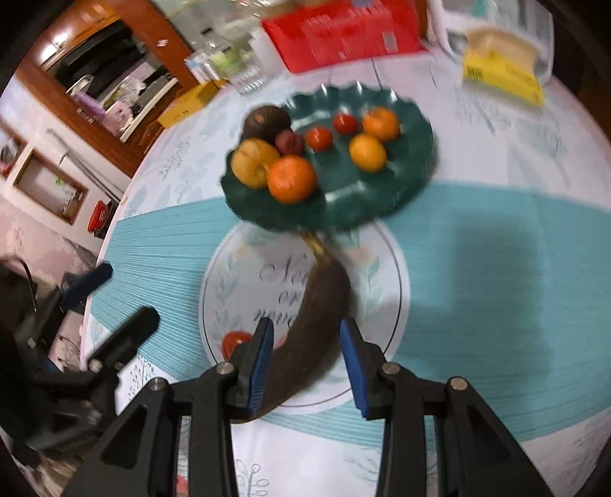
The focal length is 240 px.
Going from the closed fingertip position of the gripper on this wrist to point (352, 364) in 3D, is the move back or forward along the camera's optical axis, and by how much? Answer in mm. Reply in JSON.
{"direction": "back", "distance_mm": 38}

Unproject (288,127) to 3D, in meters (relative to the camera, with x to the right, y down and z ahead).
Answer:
(-0.020, -0.153, 0.232)

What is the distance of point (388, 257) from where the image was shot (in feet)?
0.585

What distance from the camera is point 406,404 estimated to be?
0.059 m

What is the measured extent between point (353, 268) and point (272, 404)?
4.69 inches

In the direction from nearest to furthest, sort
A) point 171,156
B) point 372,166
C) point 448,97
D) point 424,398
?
point 424,398 → point 372,166 → point 448,97 → point 171,156

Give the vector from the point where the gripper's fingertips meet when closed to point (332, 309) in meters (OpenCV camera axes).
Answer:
(0.016, -0.005, 0.024)

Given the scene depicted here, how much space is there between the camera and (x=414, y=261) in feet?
0.556

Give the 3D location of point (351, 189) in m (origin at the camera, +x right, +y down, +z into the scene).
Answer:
(0.042, -0.068, 0.207)

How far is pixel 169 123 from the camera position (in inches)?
20.15

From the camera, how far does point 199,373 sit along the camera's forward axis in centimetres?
20.0

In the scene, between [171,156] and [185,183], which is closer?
[185,183]

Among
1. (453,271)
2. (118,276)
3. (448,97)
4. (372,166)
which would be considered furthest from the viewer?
(118,276)

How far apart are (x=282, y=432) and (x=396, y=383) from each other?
139 mm

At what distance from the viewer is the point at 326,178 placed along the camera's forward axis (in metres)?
0.223

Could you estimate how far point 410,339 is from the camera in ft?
0.494

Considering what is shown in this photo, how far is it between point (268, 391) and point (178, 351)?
150mm

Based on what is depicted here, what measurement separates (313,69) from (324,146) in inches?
11.70

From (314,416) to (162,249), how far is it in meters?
0.291

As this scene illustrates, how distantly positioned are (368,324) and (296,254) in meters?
0.088

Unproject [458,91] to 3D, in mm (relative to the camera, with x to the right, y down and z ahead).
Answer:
(222, -250, 215)

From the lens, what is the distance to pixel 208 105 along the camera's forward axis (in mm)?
468

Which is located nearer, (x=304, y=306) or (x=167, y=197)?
(x=304, y=306)

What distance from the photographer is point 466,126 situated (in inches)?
7.58

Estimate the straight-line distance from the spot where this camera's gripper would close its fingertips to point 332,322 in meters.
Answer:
0.028

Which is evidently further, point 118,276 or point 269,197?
point 118,276

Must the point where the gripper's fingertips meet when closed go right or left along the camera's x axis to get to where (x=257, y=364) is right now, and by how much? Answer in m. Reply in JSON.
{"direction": "left", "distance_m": 0.020}
